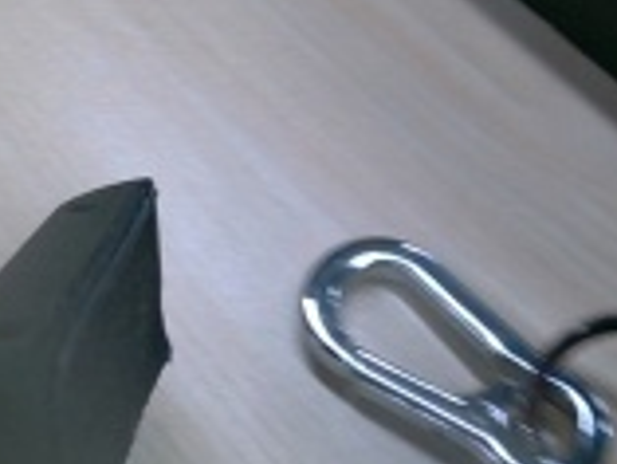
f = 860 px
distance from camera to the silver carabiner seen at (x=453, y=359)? 13.1 centimetres
